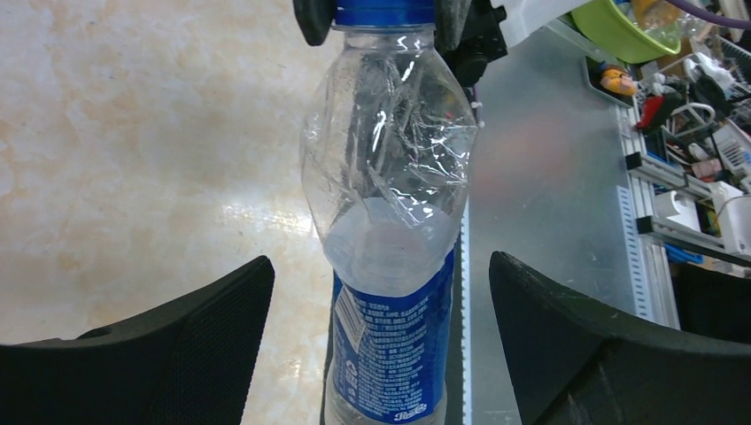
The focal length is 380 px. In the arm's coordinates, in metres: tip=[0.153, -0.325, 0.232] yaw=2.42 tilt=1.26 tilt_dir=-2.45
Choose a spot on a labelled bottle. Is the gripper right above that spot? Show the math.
Labelled bottle: at (390, 266)
Going straight down, the gripper lands at: (381, 262)
Error right in the image ≈ -0.016 m (measured in the arm's xy plane; from this camera angle, the point appears right of the landing spot)
Error up in the image ≈ -0.010 m
Image right, in the arm's axes = (cos(yaw), sin(yaw)) = (cos(2.42), sin(2.42)) = (-0.751, 0.661)
Image up, in the arm's axes = (-sin(yaw), cos(yaw)) = (-0.661, -0.751)
Move = error right * image right + error up * image up = -0.016 * (-0.751, 0.661) + (-0.010) * (-0.661, -0.751) = (0.019, -0.003) m
New position = tip + move = (0.153, -0.325) + (0.019, -0.003) = (0.172, -0.328) m
Length of the move = sqrt(0.019^2 + (-0.003)^2) = 0.019 m
Lined up (within 0.02 m)? 0.019 < 0.02, so yes
